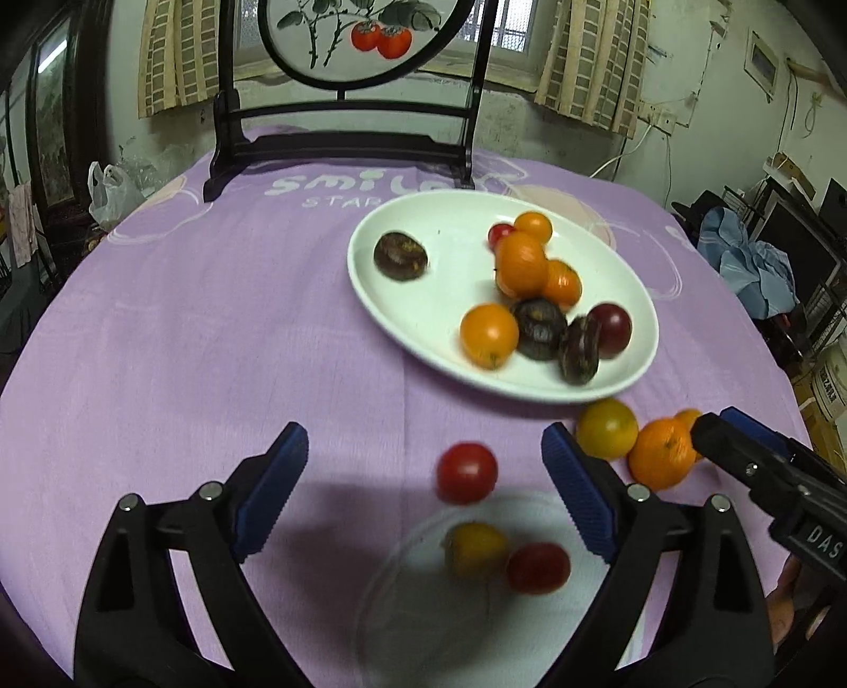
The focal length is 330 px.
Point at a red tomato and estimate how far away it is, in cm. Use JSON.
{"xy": [466, 474], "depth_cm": 13.7}
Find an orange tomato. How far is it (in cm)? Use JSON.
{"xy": [522, 261], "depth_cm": 20.1}
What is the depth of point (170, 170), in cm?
83.6
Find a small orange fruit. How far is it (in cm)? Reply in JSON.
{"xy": [489, 333], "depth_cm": 17.9}
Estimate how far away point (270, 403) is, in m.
0.170
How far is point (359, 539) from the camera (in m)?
0.131
